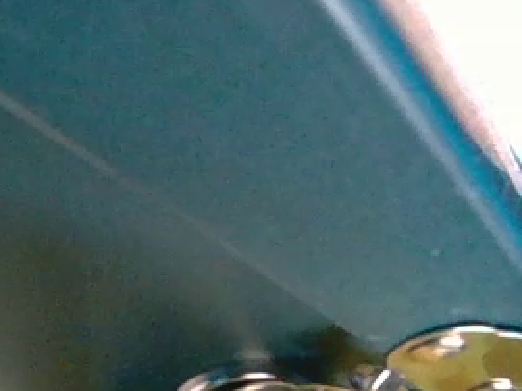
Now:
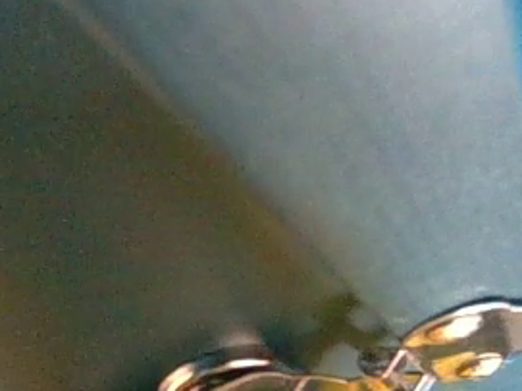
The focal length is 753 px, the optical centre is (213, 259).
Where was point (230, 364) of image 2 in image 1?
moved
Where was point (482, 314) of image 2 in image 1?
moved
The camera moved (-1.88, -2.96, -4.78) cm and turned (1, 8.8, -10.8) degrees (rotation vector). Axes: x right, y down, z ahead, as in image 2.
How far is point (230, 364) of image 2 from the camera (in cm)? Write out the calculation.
Same point in image 1: it moved, so can't triangulate
Depth ≈ 6.7 cm
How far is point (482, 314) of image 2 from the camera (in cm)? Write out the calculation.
Same point in image 1: it moved, so can't triangulate
Depth ≈ 6.5 cm
